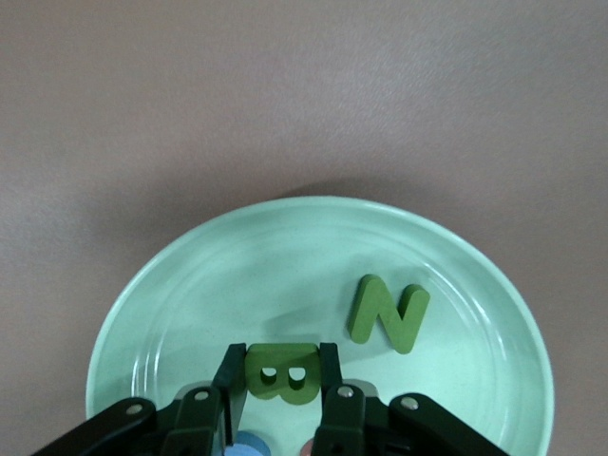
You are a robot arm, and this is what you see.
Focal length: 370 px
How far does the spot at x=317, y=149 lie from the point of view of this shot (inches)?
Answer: approx. 6.2 in
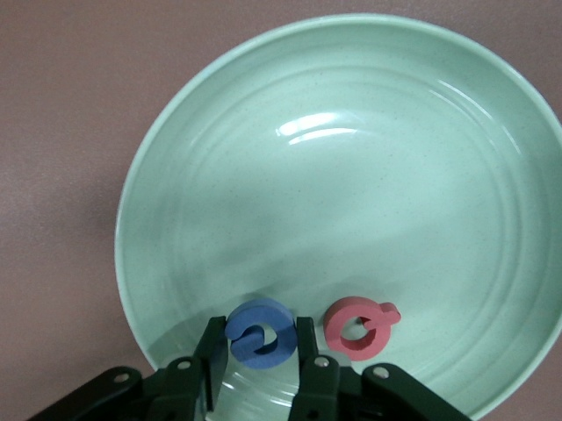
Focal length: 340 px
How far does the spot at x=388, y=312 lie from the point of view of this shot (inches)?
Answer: approx. 6.5 in
